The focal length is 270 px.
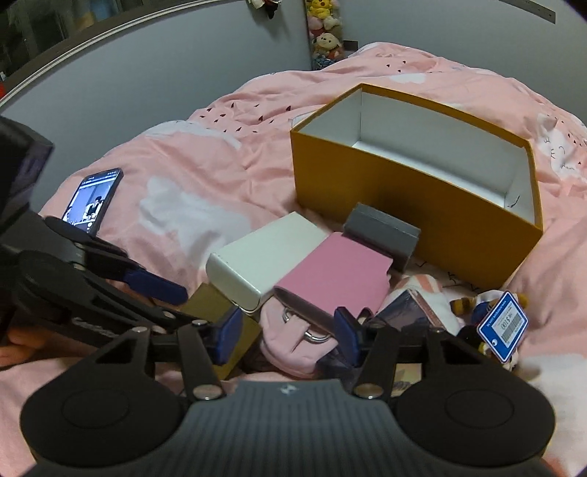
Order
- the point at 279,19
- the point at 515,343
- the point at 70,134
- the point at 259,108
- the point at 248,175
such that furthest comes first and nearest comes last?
the point at 279,19 > the point at 70,134 > the point at 259,108 > the point at 248,175 > the point at 515,343

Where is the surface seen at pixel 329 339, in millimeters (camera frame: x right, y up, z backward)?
(33, -73, -211)

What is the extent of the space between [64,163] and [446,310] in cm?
139.0

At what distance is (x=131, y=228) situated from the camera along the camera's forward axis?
242 mm

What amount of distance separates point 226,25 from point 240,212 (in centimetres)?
152.9

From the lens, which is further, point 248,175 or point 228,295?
point 248,175

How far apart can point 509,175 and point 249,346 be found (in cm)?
45.1

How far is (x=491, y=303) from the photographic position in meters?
0.19

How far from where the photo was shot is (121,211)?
0.848 ft

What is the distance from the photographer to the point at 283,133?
0.48 metres

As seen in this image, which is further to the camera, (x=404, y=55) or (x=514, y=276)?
(x=404, y=55)

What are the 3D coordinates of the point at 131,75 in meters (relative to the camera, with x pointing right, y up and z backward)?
(-0.732, 0.809, -0.942)

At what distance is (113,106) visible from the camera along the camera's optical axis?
0.96m

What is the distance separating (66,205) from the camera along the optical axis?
275mm

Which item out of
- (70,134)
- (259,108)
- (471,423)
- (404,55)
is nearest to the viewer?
(471,423)

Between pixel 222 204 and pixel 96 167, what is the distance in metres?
0.21

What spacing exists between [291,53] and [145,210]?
200.1 centimetres

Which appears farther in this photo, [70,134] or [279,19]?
[279,19]

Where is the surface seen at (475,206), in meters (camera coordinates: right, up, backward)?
(0.175, 0.040, -0.213)

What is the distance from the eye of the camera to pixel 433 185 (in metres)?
0.23

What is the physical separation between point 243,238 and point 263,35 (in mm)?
1788

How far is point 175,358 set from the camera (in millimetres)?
85

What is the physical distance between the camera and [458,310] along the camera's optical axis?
0.780 ft
